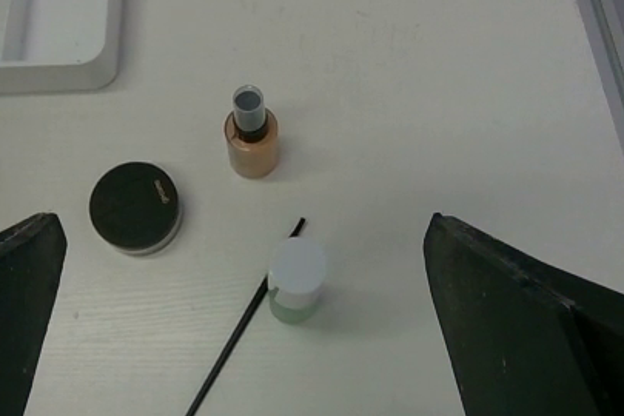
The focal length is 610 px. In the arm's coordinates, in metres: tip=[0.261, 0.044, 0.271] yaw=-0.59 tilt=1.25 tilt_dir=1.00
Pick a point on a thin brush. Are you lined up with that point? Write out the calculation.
Thin brush: pixel (239, 328)
Where the gripper would land if lowered vertically: (264, 335)
Offset right in the image ≈ -0.016 m
Offset up in the image ≈ 0.004 m
Image right, in the arm's axes = (cos(yaw), sin(yaw)) = (cos(-0.59), sin(-0.59)) = (0.831, -0.556)
Image up, in the arm's axes = (-sin(yaw), cos(yaw)) = (0.556, 0.831)
Move = offset right × image right + offset up × image up = -0.016 × (0.831, -0.556) + 0.004 × (0.556, 0.831) = (-0.011, 0.012) m
Goal = tip + move = (0.261, 0.044) + (-0.011, 0.012) = (0.250, 0.056) m
Distance to move = √((-0.011)² + 0.012²) = 0.016 m
Lined up (within 0.02 m)? 0.016 < 0.02, so yes
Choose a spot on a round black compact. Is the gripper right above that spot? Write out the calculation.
Round black compact: pixel (137, 210)
Where the gripper would land if lowered vertically: (264, 335)
Offset right in the image ≈ -0.086 m
Offset up in the image ≈ 0.081 m
Image right, in the arm's axes = (cos(yaw), sin(yaw)) = (cos(-0.59), sin(-0.59)) = (0.831, -0.556)
Image up, in the arm's axes = (-sin(yaw), cos(yaw)) = (0.556, 0.831)
Move = offset right × image right + offset up × image up = -0.086 × (0.831, -0.556) + 0.081 × (0.556, 0.831) = (-0.026, 0.115) m
Goal = tip + move = (0.261, 0.044) + (-0.026, 0.115) = (0.235, 0.159) m
Distance to move = √((-0.026)² + 0.115²) = 0.118 m
Lined up (within 0.02 m)? 0.118 ≥ 0.02, so no
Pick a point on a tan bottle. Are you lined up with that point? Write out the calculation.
Tan bottle: pixel (250, 125)
Where the gripper would land if lowered vertically: (264, 335)
Offset right in the image ≈ -0.005 m
Offset up in the image ≈ 0.119 m
Image right, in the arm's axes = (cos(yaw), sin(yaw)) = (cos(-0.59), sin(-0.59)) = (0.831, -0.556)
Image up, in the arm's axes = (-sin(yaw), cos(yaw)) = (0.556, 0.831)
Move = offset right × image right + offset up × image up = -0.005 × (0.831, -0.556) + 0.119 × (0.556, 0.831) = (0.062, 0.102) m
Goal = tip + move = (0.261, 0.044) + (0.062, 0.102) = (0.323, 0.146) m
Distance to move = √(0.062² + 0.102²) = 0.119 m
Lined up (within 0.02 m)? 0.119 ≥ 0.02, so no
